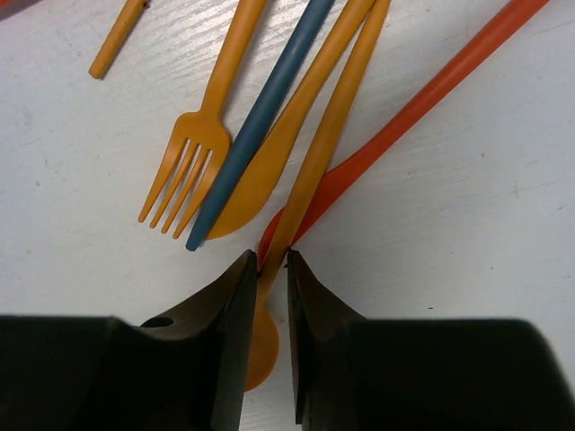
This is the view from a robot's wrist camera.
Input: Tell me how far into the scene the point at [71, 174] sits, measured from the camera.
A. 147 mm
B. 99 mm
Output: A
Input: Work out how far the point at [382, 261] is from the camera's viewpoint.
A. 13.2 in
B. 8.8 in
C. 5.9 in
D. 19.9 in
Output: C
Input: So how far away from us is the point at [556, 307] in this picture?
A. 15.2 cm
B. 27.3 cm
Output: A
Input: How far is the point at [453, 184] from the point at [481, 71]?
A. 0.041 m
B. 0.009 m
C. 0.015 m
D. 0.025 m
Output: A
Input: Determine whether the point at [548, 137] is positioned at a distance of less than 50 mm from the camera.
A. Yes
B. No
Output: B
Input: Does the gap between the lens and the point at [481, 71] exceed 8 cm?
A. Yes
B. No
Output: A
